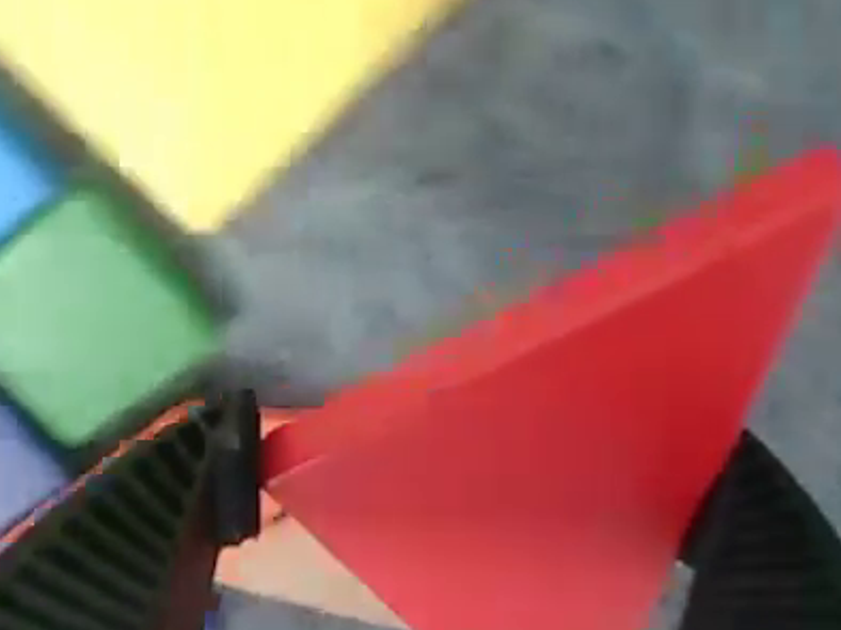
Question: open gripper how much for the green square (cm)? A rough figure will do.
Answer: about 4 cm

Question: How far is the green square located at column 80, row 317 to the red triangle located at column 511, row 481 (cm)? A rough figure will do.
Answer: about 8 cm

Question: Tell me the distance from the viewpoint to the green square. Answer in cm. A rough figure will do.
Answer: about 16 cm

